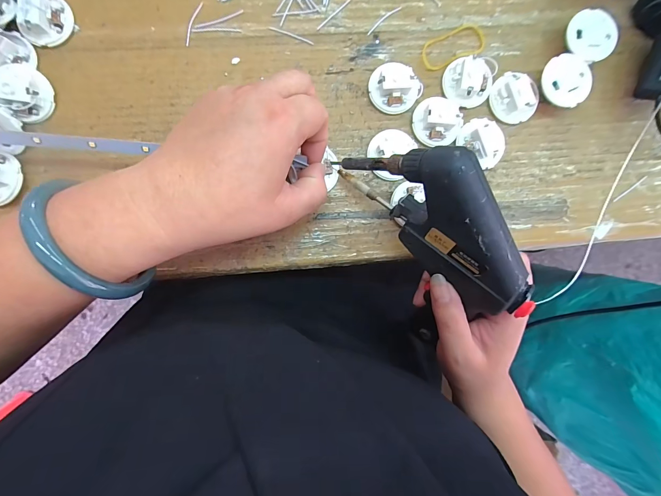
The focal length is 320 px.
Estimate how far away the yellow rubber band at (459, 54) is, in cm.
25.4
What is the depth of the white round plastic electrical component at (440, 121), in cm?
24.6
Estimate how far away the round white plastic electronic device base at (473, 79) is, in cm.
24.8
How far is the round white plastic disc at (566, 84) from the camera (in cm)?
25.1
